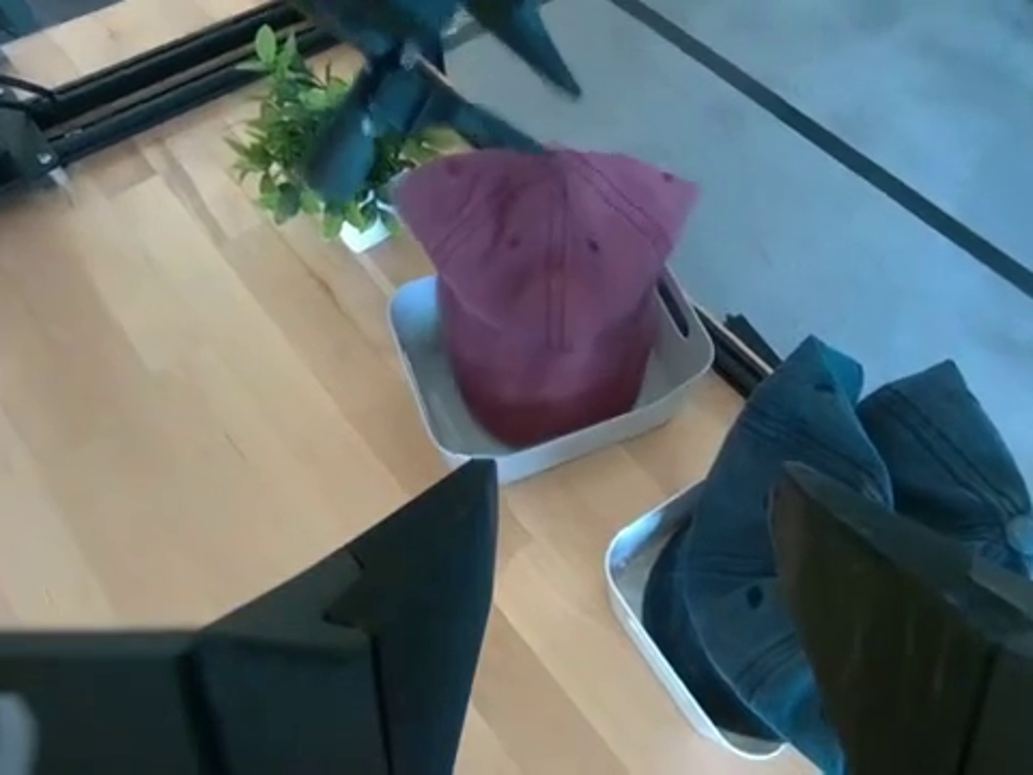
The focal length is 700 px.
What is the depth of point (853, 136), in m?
1.905
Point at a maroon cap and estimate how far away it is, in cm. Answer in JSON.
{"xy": [545, 229], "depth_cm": 43.0}
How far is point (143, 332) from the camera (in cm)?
54.3
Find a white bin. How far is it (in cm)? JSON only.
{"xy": [685, 351], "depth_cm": 52.8}
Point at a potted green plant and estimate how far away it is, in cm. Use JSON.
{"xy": [302, 100], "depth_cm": 45.2}
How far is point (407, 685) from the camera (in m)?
0.068
